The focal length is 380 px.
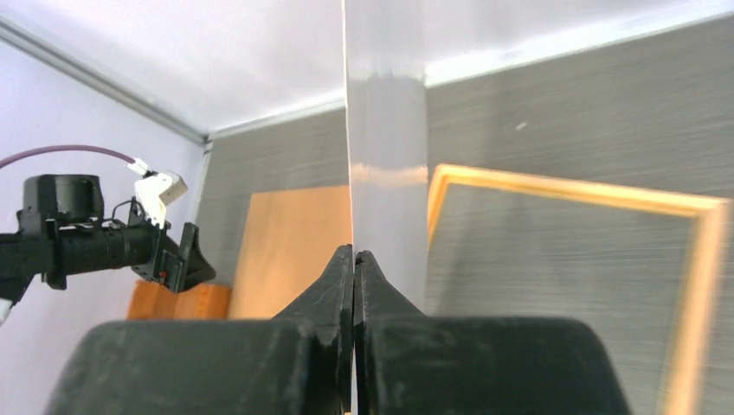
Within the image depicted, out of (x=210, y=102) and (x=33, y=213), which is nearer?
(x=33, y=213)

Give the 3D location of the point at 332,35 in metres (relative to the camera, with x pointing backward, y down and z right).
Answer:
(-0.595, -0.283, -0.047)

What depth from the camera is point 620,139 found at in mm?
478

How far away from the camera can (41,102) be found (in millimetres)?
701

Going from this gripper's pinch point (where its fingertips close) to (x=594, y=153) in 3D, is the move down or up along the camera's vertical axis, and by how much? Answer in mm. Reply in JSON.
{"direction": "up", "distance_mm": 96}

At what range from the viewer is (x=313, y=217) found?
2.275 ft

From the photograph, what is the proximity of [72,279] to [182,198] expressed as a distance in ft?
0.945

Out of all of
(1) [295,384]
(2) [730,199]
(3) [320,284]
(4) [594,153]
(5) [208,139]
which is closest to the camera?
(1) [295,384]

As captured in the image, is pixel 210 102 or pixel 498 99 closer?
pixel 498 99

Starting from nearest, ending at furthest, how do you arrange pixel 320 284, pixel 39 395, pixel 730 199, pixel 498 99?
pixel 320 284 < pixel 730 199 < pixel 498 99 < pixel 39 395

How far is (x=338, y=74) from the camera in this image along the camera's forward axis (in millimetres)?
686

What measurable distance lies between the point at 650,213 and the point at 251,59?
2.138 ft

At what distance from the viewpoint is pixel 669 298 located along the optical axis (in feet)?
1.337

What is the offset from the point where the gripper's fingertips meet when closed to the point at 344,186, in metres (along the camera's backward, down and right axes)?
(-0.531, -0.065, -0.030)

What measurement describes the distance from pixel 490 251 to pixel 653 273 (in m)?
0.182

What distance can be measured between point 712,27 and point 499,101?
25.9 cm

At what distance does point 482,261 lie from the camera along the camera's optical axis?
1.707ft

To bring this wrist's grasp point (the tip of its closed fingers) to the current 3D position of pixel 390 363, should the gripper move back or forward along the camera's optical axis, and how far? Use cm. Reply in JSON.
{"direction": "back", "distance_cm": 11.7}

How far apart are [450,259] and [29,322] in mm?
747

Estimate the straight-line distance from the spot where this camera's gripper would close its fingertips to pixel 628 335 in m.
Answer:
0.420

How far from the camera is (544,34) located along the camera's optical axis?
54.7 centimetres

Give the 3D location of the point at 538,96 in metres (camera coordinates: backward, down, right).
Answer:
(-0.549, -0.171, 0.261)

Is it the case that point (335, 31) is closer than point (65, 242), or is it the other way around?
point (65, 242)

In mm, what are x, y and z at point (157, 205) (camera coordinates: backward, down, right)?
(-513, -10, -283)

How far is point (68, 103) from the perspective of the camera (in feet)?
2.421

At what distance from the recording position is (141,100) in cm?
83.5

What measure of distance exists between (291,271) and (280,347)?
0.667 metres
